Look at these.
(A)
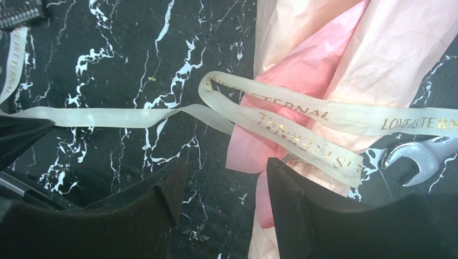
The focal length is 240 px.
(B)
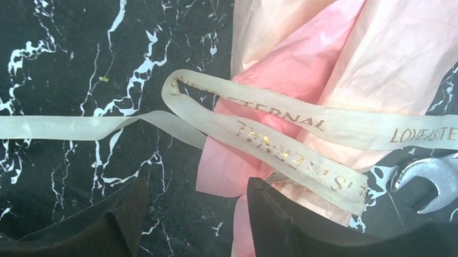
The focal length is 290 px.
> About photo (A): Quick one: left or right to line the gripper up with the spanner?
right
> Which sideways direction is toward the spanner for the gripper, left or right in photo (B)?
right
